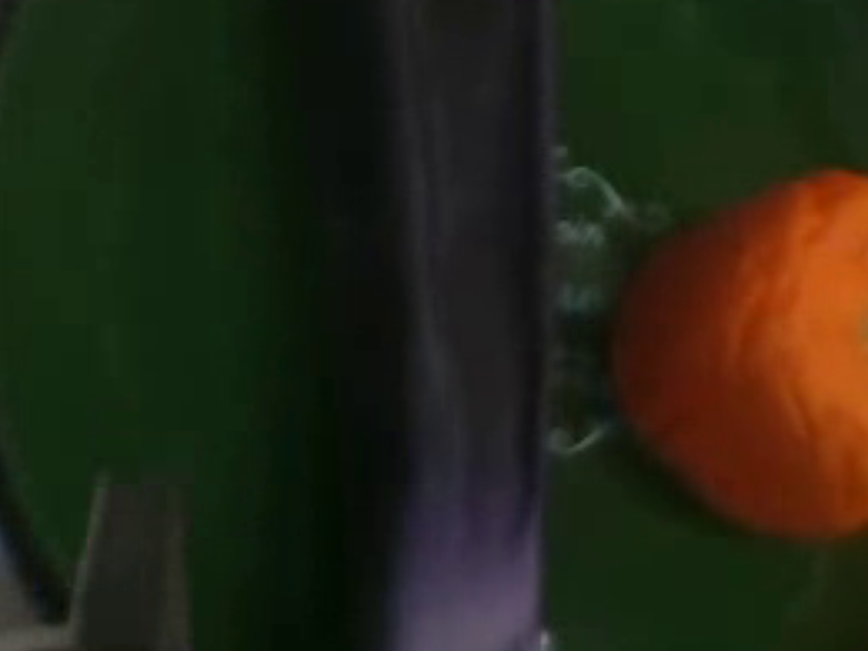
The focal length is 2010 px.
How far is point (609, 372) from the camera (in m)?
0.381
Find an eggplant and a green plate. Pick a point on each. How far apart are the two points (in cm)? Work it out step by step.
Eggplant: at (452, 282), depth: about 33.8 cm
Green plate: at (769, 21), depth: about 41.6 cm
Gap in the image plane: about 8.8 cm
Depth gap = 41.6 - 33.8 = 7.8 cm
Total distance = sqrt(gap in the image plane^2 + depth gap^2) = sqrt(8.8^2 + 7.8^2) = 11.8 cm
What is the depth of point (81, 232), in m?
0.356
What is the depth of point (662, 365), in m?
0.360
